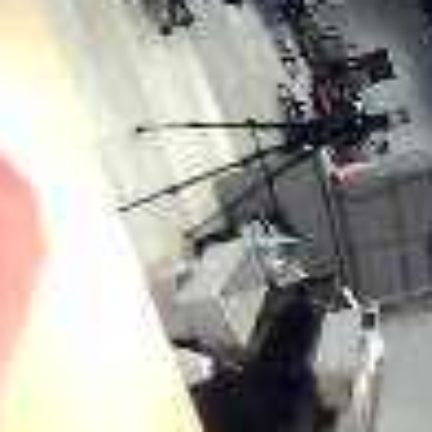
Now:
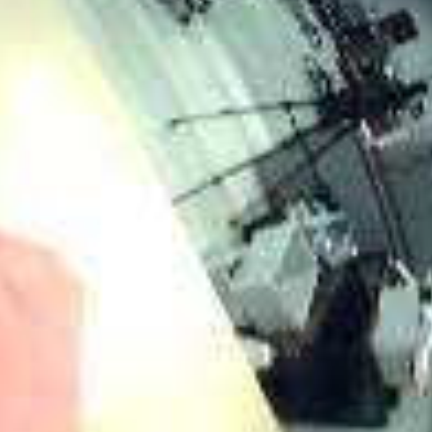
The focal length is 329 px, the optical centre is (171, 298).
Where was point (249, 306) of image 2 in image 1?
[192, 319]
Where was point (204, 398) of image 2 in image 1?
[131, 401]
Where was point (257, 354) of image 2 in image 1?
[195, 367]
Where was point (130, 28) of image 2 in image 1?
[110, 31]
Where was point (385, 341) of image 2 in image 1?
[325, 363]
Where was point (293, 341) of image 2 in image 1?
[233, 357]
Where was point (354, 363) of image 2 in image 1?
[292, 383]
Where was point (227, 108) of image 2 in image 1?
[194, 121]
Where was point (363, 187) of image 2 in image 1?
[319, 214]
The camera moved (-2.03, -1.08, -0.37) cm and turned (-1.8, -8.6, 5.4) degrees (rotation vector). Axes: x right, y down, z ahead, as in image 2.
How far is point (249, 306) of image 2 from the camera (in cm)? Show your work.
Match in image 1: (192, 319)
Lens distortion: small
Without the rotation = (192, 319) rotated by (1.8, 8.6, -5.4) degrees = (244, 305)
Parallax in x = 244 - 249 = -5 px, too small to triangulate
Depth by eye: about 133.6 cm
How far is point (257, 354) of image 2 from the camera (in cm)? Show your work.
Match in image 1: (195, 367)
Lens distortion: small
Without the rotation = (195, 367) rotated by (1.8, 8.6, -5.4) degrees = (251, 353)
Parallax in x = 251 - 257 = -6 px, too small to triangulate
Depth by eye: about 112.1 cm
